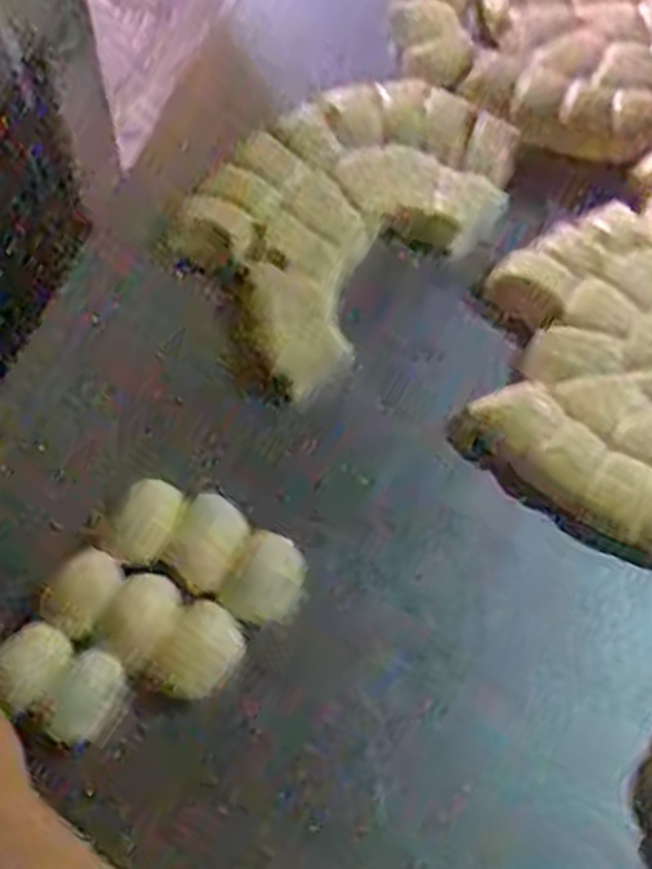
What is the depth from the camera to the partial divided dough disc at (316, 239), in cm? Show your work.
Edges: (256, 363), (512, 126)
Actual size across the line of sight ≈ 19.4 cm
Size in pixels = √((512 − 256)² + (363 − 126)²) = 349 px
Focal length ≈ 1090 px
Distance = focal length × actual size / size in pixels = 1090 × 19.4 / 349 = 60.6 cm
